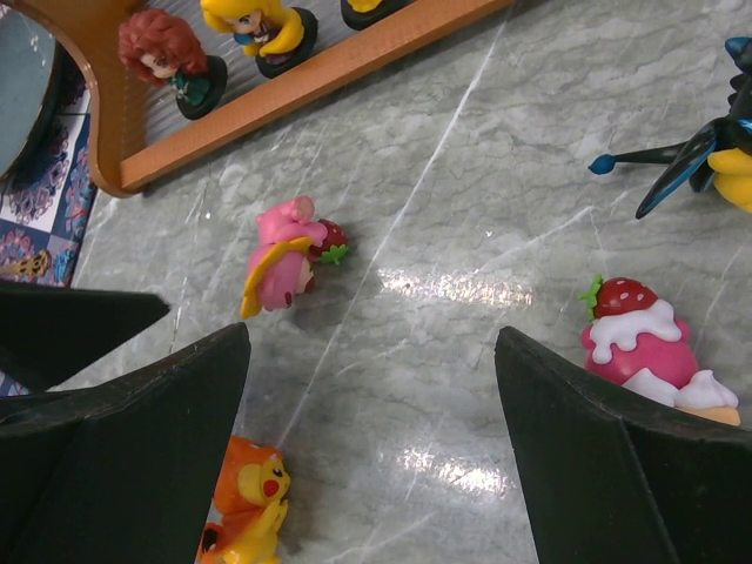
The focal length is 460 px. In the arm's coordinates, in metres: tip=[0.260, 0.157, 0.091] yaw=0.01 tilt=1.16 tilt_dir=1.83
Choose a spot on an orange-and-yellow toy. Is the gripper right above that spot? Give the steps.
Orange-and-yellow toy: at (254, 478)
Going straight down, the gripper lands at: (461, 351)
Error right in the picture ≈ -0.096 m
Error up in the picture ≈ -0.060 m
Picture right, in the arm's axes = (cos(yaw), sin(yaw)) = (cos(0.01), sin(0.01)) = (1.000, 0.010)
Picture up, in the arm's axes = (-sin(yaw), cos(yaw)) = (-0.010, 1.000)
Move = error right × picture right + error up × picture up = -0.096 × (1.000, 0.010) + (-0.060) × (-0.010, 1.000) = (-0.095, -0.061) m
New position = tip + move = (0.260, 0.157) + (-0.095, -0.061) = (0.165, 0.096) m
Length of the move = √((-0.095)² + (-0.061)²) = 0.113 m
Lined up (within 0.02 m)? 0.113 ≥ 0.02, so no
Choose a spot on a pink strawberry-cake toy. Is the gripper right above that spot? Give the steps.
Pink strawberry-cake toy: at (636, 341)
Going straight down, the gripper lands at: (461, 351)
Error right in the picture ≈ 0.075 m
Error up in the picture ≈ -0.001 m
Picture right, in the arm's axes = (cos(yaw), sin(yaw)) = (cos(0.01), sin(0.01)) = (1.000, 0.010)
Picture up, in the arm's axes = (-sin(yaw), cos(yaw)) = (-0.010, 1.000)
Move = error right × picture right + error up × picture up = 0.075 × (1.000, 0.010) + (-0.001) × (-0.010, 1.000) = (0.075, 0.000) m
New position = tip + move = (0.260, 0.157) + (0.075, 0.000) = (0.335, 0.157) m
Length of the move = √(0.075² + 0.000²) = 0.075 m
Lined up (within 0.02 m)? 0.075 ≥ 0.02, so no
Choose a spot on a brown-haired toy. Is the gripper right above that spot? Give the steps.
Brown-haired toy: at (160, 47)
Going straight down, the gripper lands at: (461, 351)
Error right in the picture ≈ -0.149 m
Error up in the picture ≈ 0.177 m
Picture right, in the arm's axes = (cos(yaw), sin(yaw)) = (cos(0.01), sin(0.01)) = (1.000, 0.010)
Picture up, in the arm's axes = (-sin(yaw), cos(yaw)) = (-0.010, 1.000)
Move = error right × picture right + error up × picture up = -0.149 × (1.000, 0.010) + 0.177 × (-0.010, 1.000) = (-0.151, 0.176) m
New position = tip + move = (0.260, 0.157) + (-0.151, 0.176) = (0.109, 0.333) m
Length of the move = √((-0.151)² + 0.176²) = 0.232 m
Lined up (within 0.02 m)? 0.232 ≥ 0.02, so no
